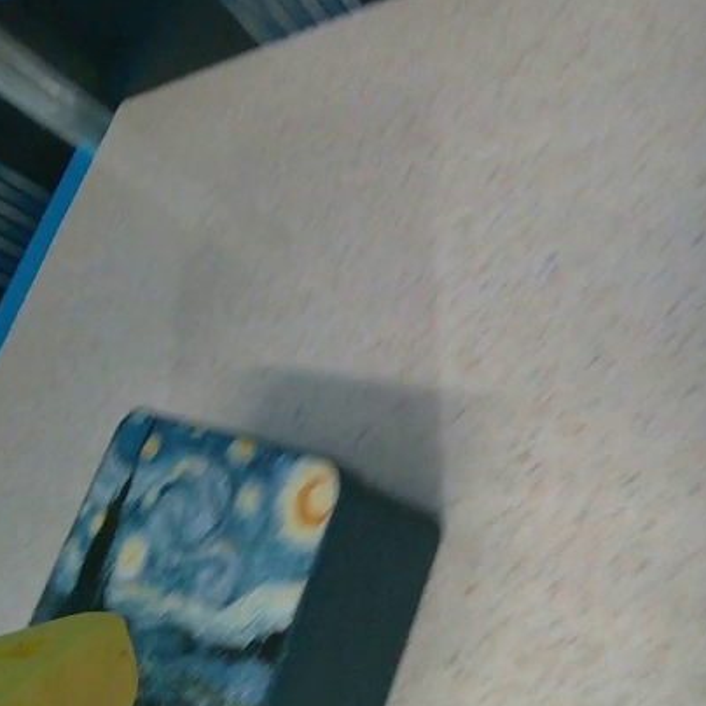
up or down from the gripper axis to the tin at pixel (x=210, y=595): Down.
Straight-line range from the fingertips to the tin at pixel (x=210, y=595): 21.3 centimeters.
